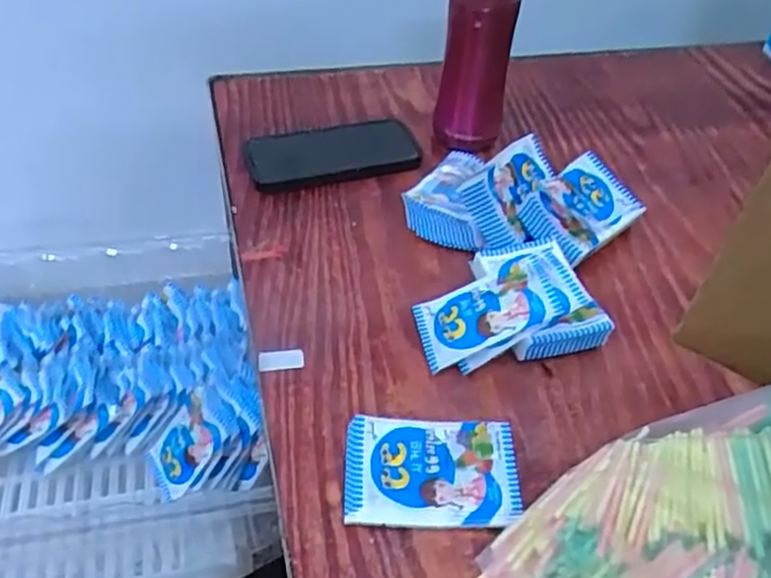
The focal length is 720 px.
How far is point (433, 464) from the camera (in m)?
0.451
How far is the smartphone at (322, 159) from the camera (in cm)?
70.2
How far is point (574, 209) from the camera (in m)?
0.620
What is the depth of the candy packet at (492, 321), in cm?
53.4
